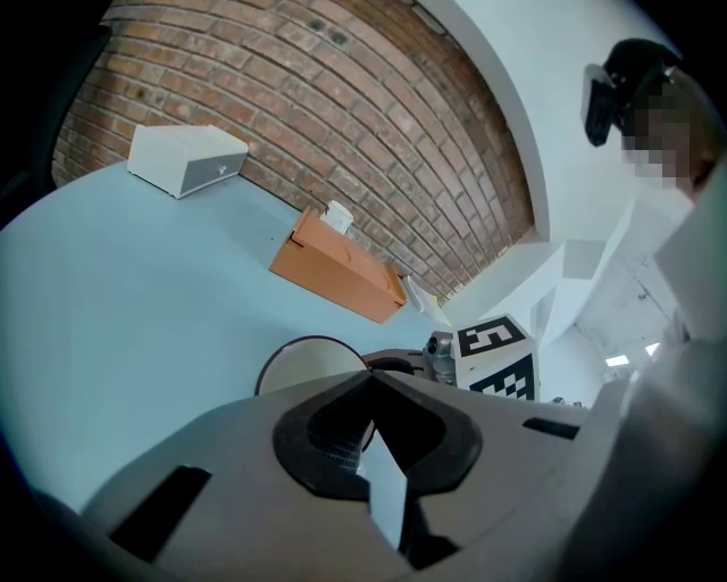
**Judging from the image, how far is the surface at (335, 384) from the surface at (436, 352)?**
A straight line from the surface at (335, 384) to the surface at (436, 352) would be 10.3 cm long.

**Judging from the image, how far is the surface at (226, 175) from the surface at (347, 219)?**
A straight line from the surface at (226, 175) to the surface at (347, 219) would be 30.7 cm long.

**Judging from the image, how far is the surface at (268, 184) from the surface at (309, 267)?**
A straight line from the surface at (268, 184) to the surface at (309, 267) would be 33.4 cm long.

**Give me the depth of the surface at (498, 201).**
Seen from the camera, the surface at (498, 201) lies at a depth of 53.7 cm.

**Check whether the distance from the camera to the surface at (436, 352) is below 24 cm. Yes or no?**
Yes.

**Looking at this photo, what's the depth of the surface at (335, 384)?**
The estimated depth of the surface at (335, 384) from the camera is 8.8 cm.

